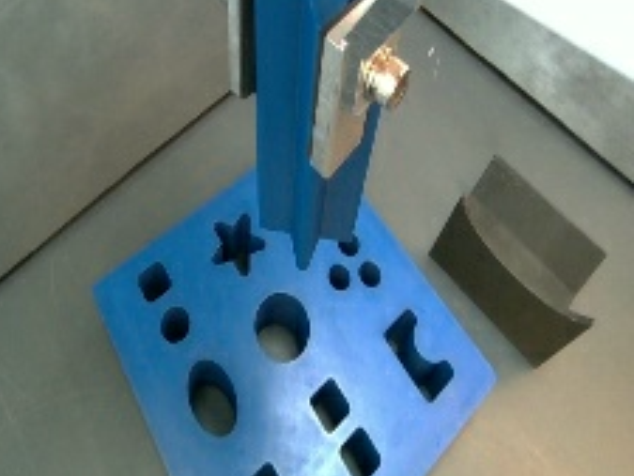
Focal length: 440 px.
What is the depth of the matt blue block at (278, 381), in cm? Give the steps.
Physical size ≈ 22.5 cm
Edge pixels: (168, 462), (421, 278)
Size in pixels = sqrt((421 - 168)^2 + (462 - 278)^2) = 313 px
Distance = focal length * physical size / size in pixels = 440 * 22.5 / 313 = 31.6 cm
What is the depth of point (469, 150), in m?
0.502
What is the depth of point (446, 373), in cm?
34.5
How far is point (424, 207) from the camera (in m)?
0.463
